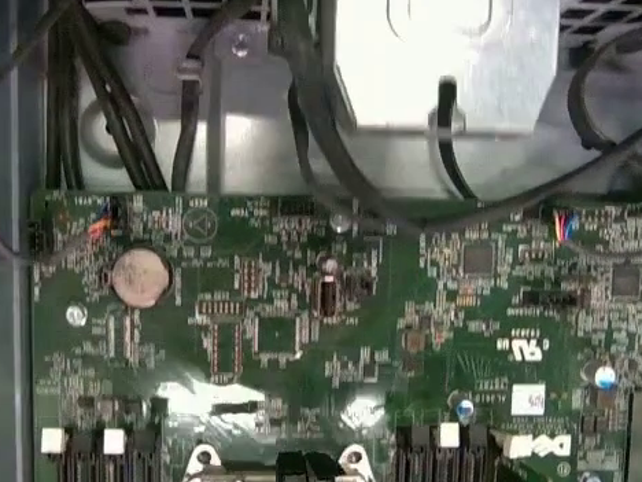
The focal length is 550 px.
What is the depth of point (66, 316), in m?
0.20
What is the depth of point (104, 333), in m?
0.20
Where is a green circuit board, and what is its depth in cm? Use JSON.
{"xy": [347, 337], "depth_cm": 20.1}
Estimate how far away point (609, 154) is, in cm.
18.3
